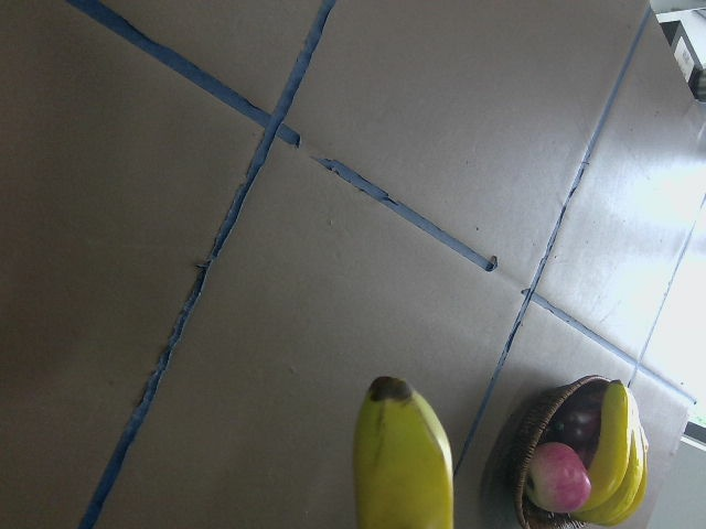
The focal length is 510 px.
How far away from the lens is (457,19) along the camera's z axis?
448 mm

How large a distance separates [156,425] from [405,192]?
0.897 ft

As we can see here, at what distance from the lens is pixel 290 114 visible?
0.37m

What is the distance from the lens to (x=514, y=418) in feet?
2.15

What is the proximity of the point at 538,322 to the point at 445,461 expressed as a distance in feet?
1.65

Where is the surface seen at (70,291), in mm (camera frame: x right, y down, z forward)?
(-169, 14, 306)

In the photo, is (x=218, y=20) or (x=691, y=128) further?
(x=691, y=128)

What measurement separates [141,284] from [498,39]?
388 mm

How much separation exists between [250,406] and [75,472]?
0.411 ft

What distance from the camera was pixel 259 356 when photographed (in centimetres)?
39.8

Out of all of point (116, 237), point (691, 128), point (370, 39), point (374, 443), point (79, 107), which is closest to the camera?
point (374, 443)

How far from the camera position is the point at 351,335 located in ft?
1.49

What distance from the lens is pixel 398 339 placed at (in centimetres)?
49.2

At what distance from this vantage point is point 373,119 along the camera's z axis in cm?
41.6

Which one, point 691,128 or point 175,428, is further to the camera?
point 691,128

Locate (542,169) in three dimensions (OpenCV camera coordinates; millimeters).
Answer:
(211, -110, 574)

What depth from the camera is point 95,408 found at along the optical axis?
0.33 m

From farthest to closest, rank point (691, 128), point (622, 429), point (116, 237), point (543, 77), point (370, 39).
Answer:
point (691, 128) > point (622, 429) > point (543, 77) > point (370, 39) > point (116, 237)

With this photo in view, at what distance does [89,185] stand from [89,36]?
8.2 cm

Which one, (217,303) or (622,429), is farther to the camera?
(622,429)

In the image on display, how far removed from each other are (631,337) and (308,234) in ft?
2.17

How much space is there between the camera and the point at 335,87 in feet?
1.27

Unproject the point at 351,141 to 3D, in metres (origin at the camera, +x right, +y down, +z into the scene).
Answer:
(-0.002, -0.100, 0.408)
